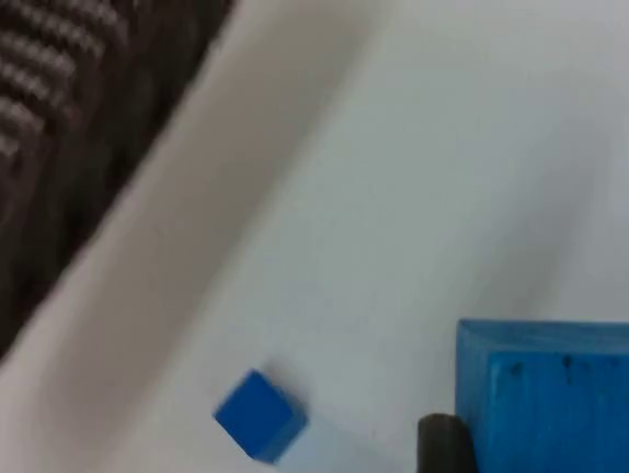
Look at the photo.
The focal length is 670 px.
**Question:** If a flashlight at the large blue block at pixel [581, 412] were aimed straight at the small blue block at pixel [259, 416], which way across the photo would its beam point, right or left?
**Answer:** Left.

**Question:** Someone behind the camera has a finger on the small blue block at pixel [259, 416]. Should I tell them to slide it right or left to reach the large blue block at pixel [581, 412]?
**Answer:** Right.

